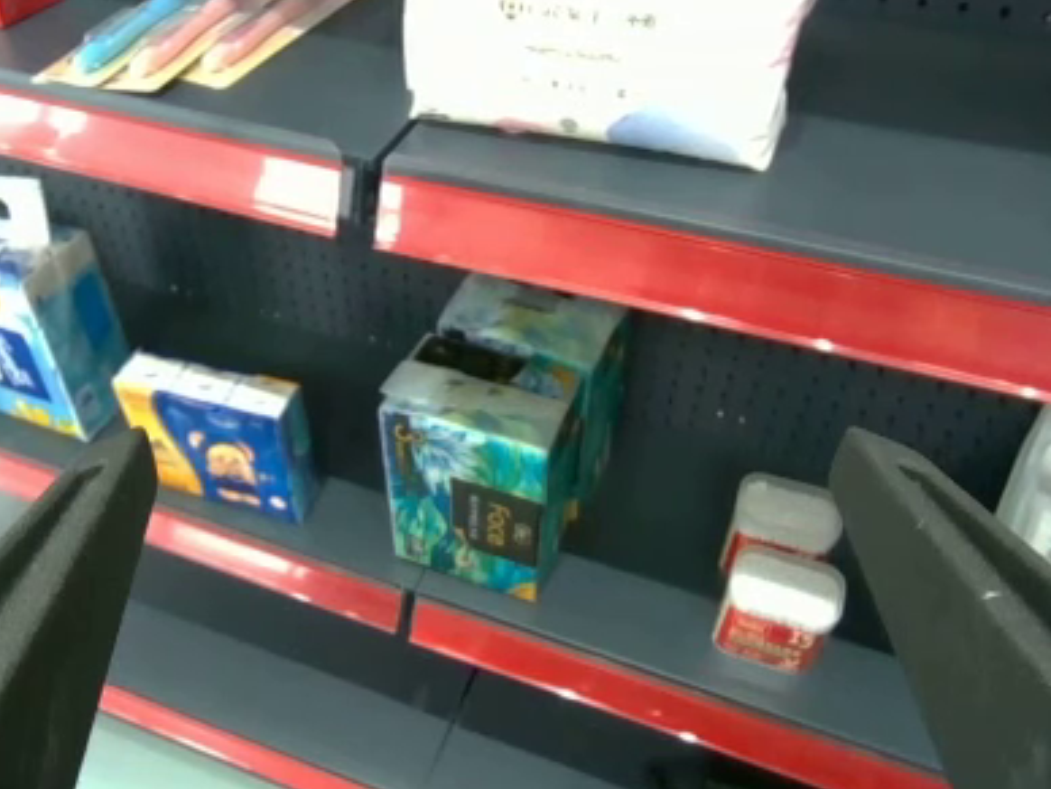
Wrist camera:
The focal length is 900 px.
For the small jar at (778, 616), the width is 0.08 metres.
